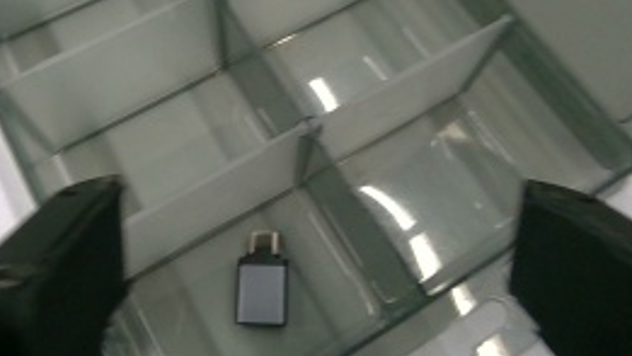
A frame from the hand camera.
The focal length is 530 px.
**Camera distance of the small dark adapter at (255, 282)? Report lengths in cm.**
14.7

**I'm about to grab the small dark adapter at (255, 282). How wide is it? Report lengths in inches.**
0.5

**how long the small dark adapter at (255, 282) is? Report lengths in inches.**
1.1

